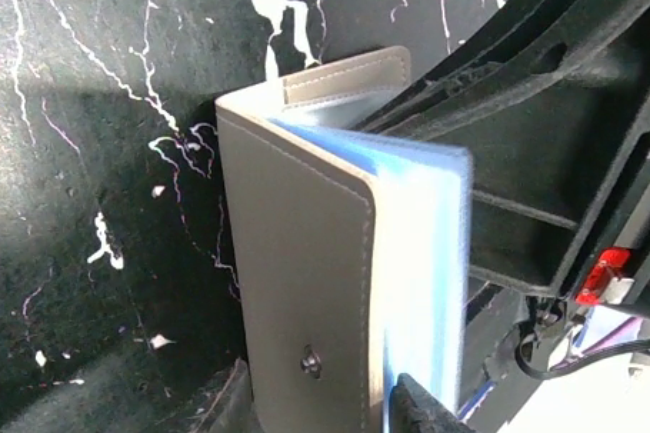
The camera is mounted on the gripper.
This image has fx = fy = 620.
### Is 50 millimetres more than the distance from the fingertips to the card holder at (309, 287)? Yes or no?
yes

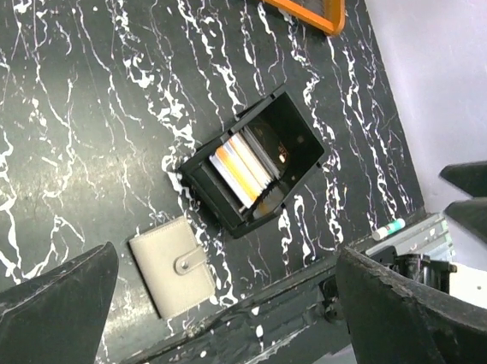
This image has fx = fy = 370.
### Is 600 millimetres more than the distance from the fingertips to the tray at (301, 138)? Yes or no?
yes

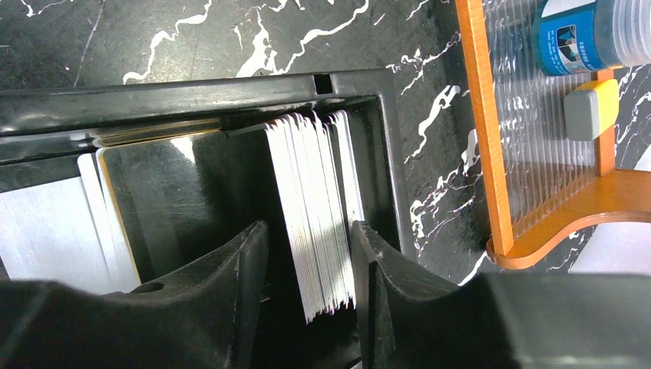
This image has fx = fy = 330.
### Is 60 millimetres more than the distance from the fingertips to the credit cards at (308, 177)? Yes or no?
yes

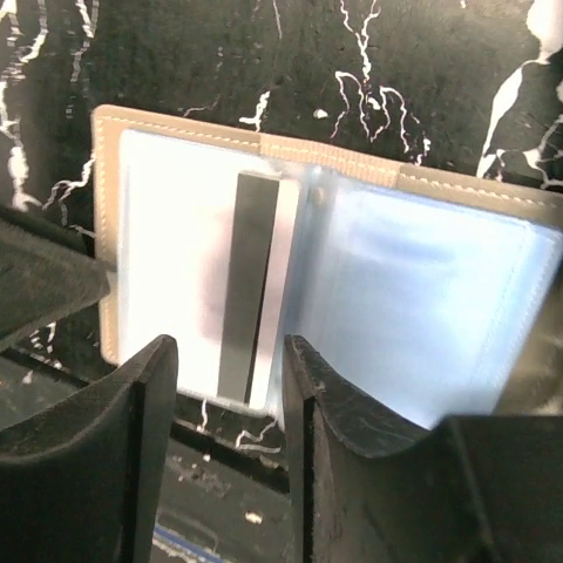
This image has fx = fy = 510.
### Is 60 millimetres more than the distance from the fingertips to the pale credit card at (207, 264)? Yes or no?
yes

